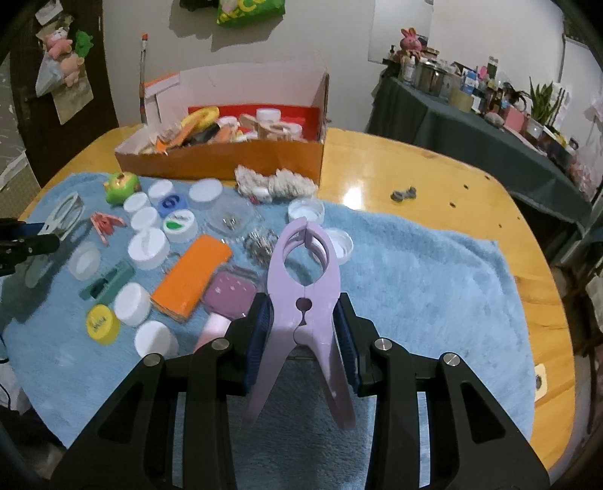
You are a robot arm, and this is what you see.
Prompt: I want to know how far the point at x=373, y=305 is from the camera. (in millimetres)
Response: Somewhere near 157 mm.

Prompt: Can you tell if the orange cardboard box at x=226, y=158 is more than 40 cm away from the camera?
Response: No

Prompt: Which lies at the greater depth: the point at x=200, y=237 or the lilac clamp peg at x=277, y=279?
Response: The point at x=200, y=237 is farther.

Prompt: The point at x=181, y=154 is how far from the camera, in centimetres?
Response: About 21.8 cm from the camera.

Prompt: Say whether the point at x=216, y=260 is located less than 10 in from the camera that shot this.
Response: Yes

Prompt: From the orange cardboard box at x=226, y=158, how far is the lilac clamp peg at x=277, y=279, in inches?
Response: My estimate is 6.6 in.

